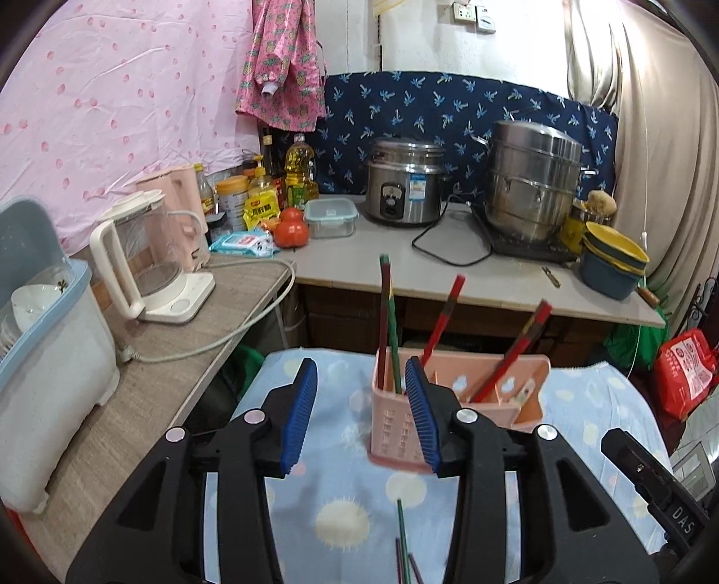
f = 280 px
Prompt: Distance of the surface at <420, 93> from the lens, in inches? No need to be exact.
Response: 31

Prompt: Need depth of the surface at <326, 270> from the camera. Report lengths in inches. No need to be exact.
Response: 24

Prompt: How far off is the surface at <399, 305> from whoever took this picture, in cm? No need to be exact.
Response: 71

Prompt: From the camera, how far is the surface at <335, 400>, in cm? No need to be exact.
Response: 36

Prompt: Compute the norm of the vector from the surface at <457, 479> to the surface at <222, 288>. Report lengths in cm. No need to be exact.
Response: 51

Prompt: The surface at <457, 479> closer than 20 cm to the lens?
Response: No

